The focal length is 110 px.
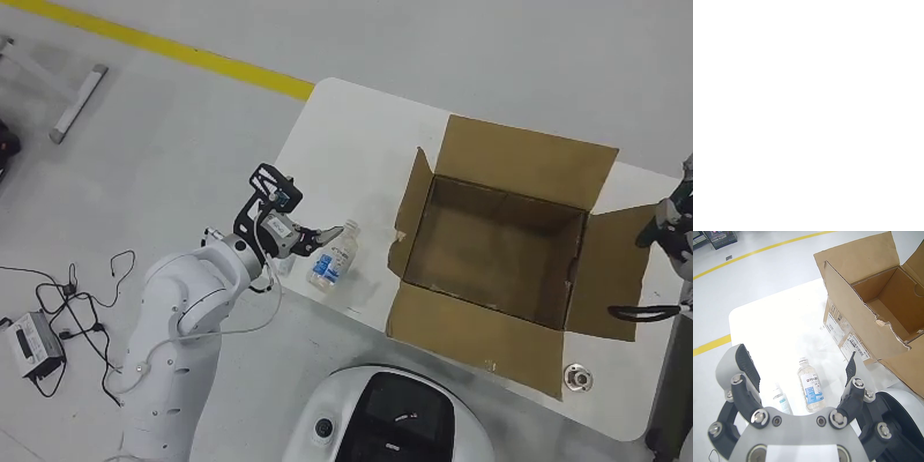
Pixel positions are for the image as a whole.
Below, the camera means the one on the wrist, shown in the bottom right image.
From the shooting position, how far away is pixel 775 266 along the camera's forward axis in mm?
1612

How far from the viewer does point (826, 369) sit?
0.41 m

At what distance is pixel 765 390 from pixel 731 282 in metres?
1.93

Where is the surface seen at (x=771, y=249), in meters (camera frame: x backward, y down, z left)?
(-1.787, -1.771, 0.671)

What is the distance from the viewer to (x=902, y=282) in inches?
15.33

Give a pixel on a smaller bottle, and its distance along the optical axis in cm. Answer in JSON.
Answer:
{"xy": [782, 401], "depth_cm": 34.8}

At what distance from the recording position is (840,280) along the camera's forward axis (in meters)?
0.20

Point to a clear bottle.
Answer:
[811,391]

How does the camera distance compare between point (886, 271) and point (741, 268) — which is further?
point (741, 268)

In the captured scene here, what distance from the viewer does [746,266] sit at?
1646 millimetres

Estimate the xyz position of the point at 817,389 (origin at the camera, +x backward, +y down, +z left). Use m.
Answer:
(-0.335, 0.137, -0.028)

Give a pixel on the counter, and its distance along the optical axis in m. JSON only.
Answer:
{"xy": [768, 327], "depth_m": 0.475}

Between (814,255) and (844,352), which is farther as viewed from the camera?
(844,352)

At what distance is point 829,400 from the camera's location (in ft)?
1.24

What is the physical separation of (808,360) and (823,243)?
7.719 ft

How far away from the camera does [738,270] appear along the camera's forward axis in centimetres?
160.9

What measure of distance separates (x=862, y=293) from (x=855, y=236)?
246.7 cm

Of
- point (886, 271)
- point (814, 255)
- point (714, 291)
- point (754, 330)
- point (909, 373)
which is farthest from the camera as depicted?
point (714, 291)

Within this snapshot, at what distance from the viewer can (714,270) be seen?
1.64 m

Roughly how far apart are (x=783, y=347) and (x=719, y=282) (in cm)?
202.6
